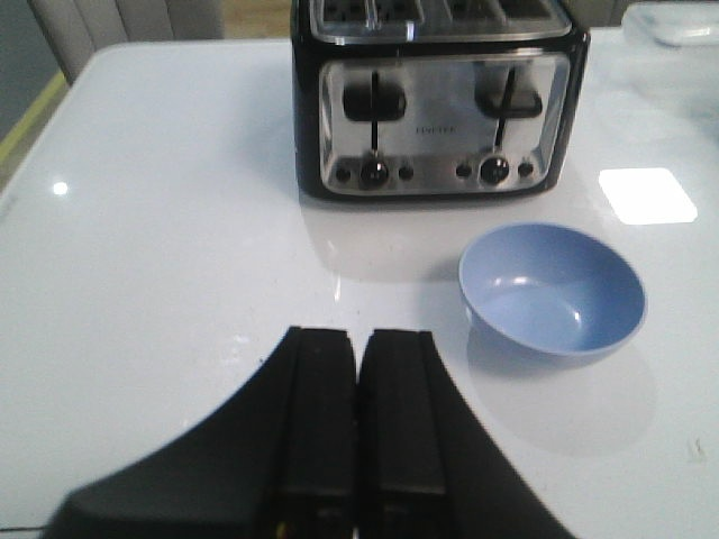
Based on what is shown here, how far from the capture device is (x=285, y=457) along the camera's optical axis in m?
0.08

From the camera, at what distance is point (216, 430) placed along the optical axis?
79 mm

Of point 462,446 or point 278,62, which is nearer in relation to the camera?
point 462,446

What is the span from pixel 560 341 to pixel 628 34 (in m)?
0.50

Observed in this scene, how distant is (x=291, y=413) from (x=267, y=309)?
0.39 meters

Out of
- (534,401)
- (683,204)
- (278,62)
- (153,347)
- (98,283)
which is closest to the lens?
(534,401)

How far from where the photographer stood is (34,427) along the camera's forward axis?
1.284 feet

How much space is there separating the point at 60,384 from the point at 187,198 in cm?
22.6

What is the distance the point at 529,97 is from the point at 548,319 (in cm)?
18.8

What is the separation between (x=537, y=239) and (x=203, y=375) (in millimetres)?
290

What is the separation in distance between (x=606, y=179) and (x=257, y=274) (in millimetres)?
380

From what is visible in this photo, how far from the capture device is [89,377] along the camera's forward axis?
1.380 feet

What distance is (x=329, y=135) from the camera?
499mm

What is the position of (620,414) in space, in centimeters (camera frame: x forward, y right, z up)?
(39.3, 18.4, -12.1)

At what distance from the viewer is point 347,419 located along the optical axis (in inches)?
3.43

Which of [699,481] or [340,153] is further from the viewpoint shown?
[340,153]

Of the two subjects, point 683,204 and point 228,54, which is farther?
point 228,54

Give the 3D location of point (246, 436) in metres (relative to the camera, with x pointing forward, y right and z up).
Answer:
(0.078, -0.016, -0.027)

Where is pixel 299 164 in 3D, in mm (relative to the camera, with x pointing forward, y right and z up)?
(529, -59, 77)

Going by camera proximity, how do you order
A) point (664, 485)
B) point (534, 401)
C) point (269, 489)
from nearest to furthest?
point (269, 489)
point (664, 485)
point (534, 401)

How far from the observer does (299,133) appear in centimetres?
50.1

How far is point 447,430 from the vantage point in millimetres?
84

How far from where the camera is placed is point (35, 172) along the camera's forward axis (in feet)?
2.00
